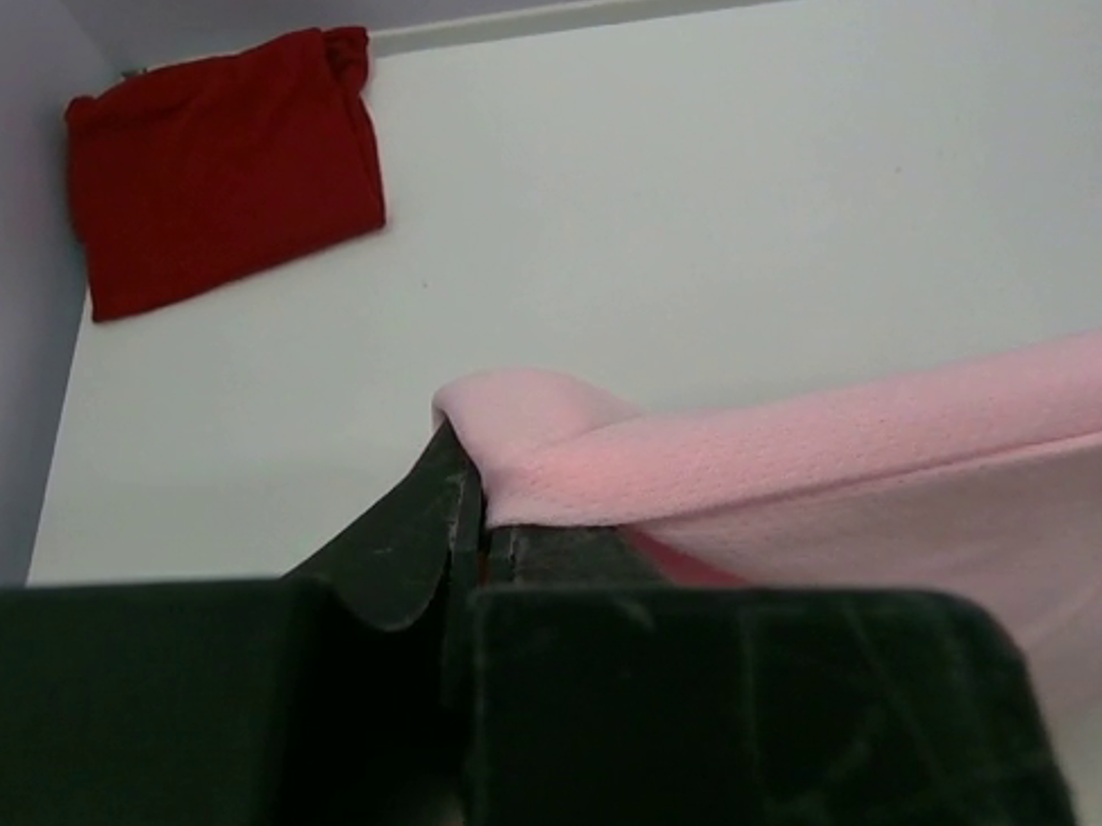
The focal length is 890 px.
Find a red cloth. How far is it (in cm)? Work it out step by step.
Location: (224, 168)
Opposite edges: (70, 212), (370, 131)
Apparent size = sqrt((370 - 70)^2 + (212 - 131)^2) = 311 px
True size: about 25.0 cm
Depth = focal length * true size / apparent size = 890 * 25.0 / 311 = 71.5 cm
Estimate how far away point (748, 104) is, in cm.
70.8
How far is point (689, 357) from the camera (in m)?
0.61
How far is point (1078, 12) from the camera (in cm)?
71.0
